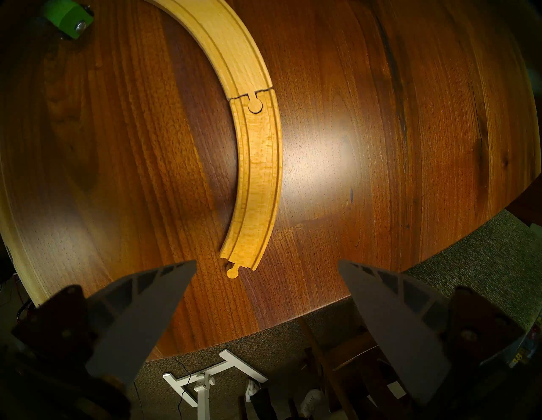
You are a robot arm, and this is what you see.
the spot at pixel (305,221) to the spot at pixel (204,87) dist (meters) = 0.16
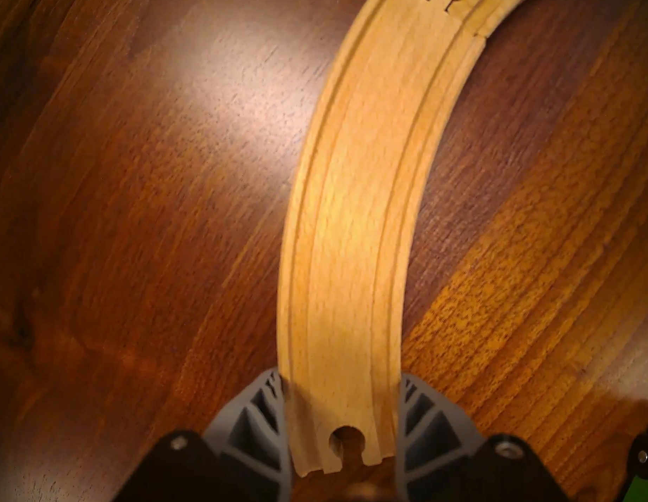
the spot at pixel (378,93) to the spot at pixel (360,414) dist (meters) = 0.10
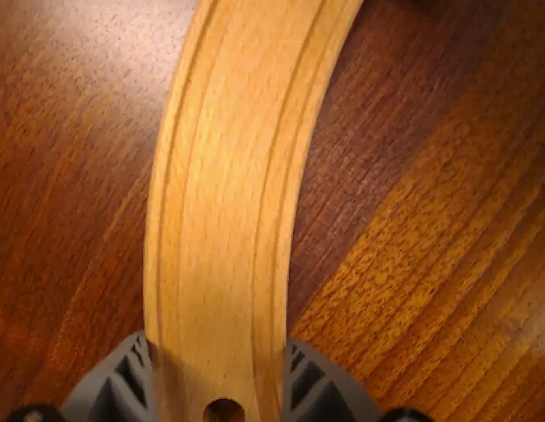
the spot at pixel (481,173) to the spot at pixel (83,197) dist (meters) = 0.12
